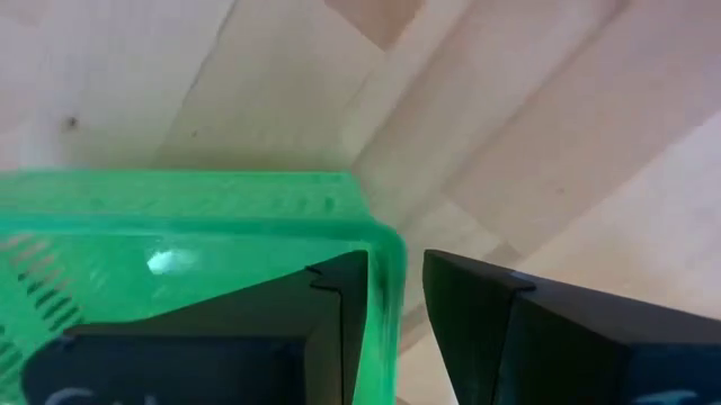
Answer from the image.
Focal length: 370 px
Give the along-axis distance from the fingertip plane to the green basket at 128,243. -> 4.9 cm
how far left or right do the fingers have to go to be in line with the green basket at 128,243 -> 11.5 cm to the left
